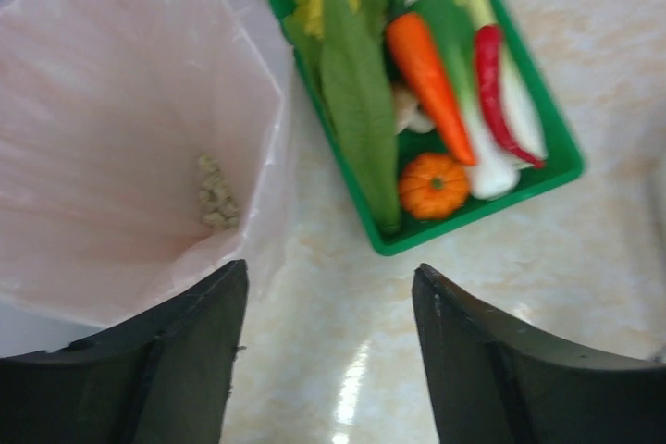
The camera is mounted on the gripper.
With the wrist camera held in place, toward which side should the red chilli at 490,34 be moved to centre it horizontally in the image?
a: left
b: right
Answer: a: left
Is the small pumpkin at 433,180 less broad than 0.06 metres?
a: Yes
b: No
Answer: b: No
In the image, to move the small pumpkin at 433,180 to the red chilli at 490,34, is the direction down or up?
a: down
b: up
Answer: b: up
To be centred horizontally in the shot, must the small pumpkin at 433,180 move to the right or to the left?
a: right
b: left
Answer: b: left
